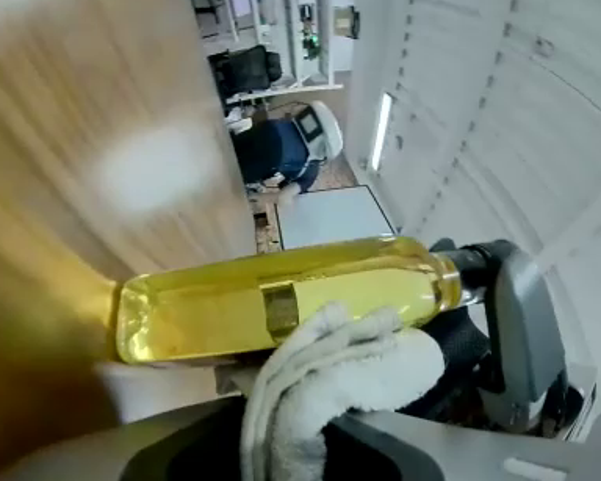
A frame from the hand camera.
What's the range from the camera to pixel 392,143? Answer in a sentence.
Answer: Seen from the camera, pixel 392,143 lies at a depth of 391cm.
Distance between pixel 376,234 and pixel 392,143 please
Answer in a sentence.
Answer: Pixel 392,143 lies at a distance from pixel 376,234 of about 279cm.
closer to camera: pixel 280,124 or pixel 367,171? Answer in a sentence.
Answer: Measured from the camera, the closer of pixel 280,124 and pixel 367,171 is pixel 280,124.
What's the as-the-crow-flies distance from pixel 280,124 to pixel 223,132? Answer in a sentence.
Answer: A string stretched from pixel 280,124 to pixel 223,132 would measure 103cm.
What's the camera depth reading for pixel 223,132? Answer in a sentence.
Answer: From the viewpoint of this photo, pixel 223,132 is 48cm away.
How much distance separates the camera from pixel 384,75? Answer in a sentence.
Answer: Relative to the camera, pixel 384,75 sits at a depth of 340cm.
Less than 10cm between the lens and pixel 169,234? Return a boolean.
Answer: false
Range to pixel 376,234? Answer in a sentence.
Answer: The camera is separated from pixel 376,234 by 186cm.
